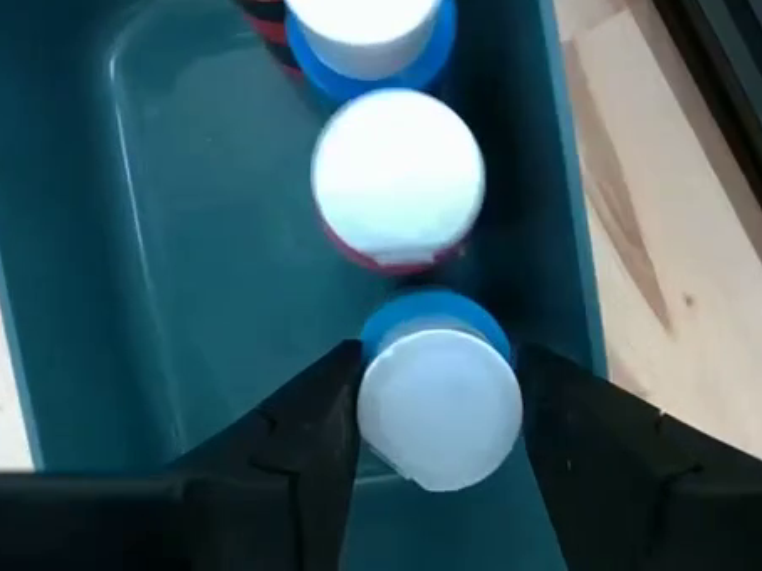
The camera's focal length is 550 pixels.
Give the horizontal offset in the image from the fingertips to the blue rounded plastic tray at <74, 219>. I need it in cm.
With respect to the gripper tips, the lateral displacement of the blue rounded plastic tray at <74, 219> is 11 centimetres left.

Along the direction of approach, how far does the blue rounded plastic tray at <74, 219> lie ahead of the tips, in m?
Only counting the approach direction, the blue rounded plastic tray at <74, 219> is forward of the fingertip plane by 0.07 metres.

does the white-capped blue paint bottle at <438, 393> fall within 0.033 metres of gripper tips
yes

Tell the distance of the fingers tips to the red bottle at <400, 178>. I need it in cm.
The red bottle at <400, 178> sits 4 centimetres from the gripper's fingertips.

